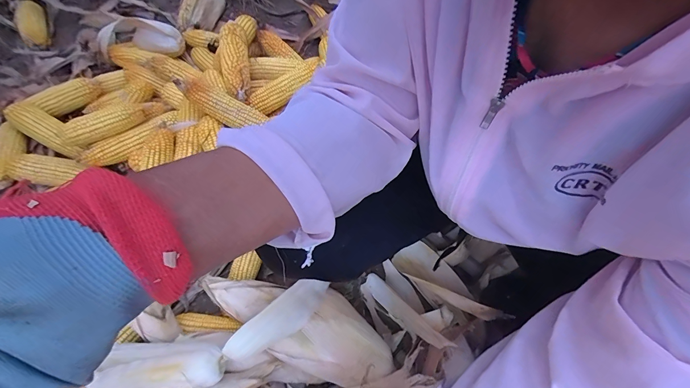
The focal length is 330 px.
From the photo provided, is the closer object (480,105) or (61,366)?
(61,366)

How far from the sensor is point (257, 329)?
1.632ft

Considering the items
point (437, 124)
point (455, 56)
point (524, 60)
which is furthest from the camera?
point (437, 124)

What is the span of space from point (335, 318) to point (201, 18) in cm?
88.0

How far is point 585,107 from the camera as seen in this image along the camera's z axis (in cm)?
19.4

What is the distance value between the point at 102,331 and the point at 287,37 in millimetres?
970

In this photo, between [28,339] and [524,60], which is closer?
[28,339]

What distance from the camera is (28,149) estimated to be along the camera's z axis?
76.0cm

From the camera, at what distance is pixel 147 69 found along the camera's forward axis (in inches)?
30.65

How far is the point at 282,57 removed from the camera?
0.786 metres

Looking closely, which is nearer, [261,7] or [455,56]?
[455,56]

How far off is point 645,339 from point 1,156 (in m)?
1.033

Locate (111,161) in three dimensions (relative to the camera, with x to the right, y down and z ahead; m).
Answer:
(-0.493, -0.068, 0.694)

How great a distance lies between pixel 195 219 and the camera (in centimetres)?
16.3

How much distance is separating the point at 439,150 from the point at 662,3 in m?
0.152

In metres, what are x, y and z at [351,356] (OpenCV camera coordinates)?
(0.011, 0.261, 0.523)

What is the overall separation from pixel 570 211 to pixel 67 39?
1.251 m

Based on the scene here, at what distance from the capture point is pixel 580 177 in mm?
236

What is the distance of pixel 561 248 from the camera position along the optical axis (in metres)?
0.293

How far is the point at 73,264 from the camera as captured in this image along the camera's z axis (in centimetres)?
13.1

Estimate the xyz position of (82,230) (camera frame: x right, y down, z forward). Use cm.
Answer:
(-10.8, 1.5, 13.5)

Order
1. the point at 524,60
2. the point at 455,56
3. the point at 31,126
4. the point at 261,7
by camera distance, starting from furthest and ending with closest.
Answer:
the point at 261,7 > the point at 31,126 > the point at 455,56 > the point at 524,60

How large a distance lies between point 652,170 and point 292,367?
1.755 feet
